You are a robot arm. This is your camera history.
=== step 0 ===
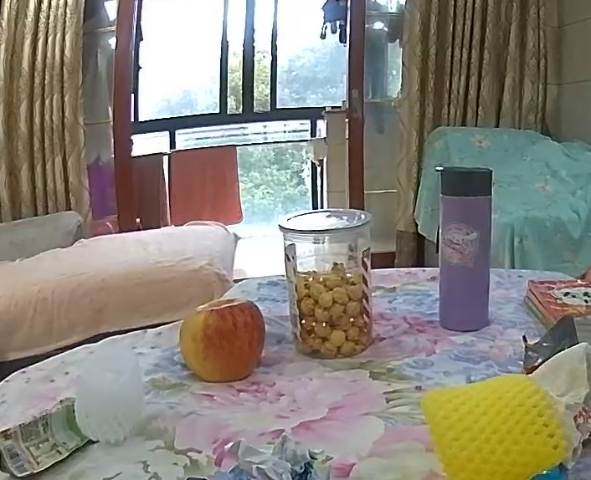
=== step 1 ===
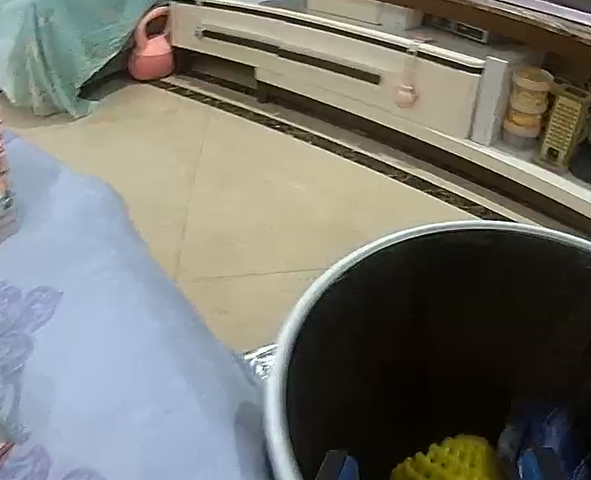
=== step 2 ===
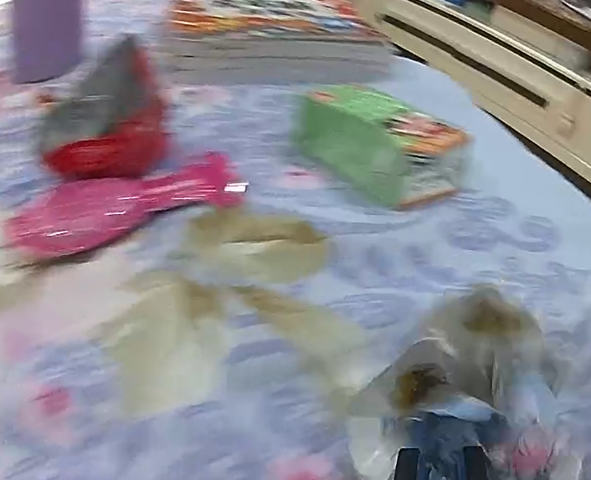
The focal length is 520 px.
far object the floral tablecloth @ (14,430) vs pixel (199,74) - pixel (199,74)
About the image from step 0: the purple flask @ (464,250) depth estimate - 0.56m
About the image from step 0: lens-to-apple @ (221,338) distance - 0.50m
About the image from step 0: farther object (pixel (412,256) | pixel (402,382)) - pixel (412,256)
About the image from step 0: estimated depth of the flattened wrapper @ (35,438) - 0.39m
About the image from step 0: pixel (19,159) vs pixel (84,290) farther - pixel (19,159)
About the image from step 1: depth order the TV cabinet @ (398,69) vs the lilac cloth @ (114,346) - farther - the TV cabinet
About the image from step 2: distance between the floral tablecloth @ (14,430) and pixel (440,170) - 0.21m
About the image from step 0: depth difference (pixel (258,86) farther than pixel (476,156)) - 1.28m
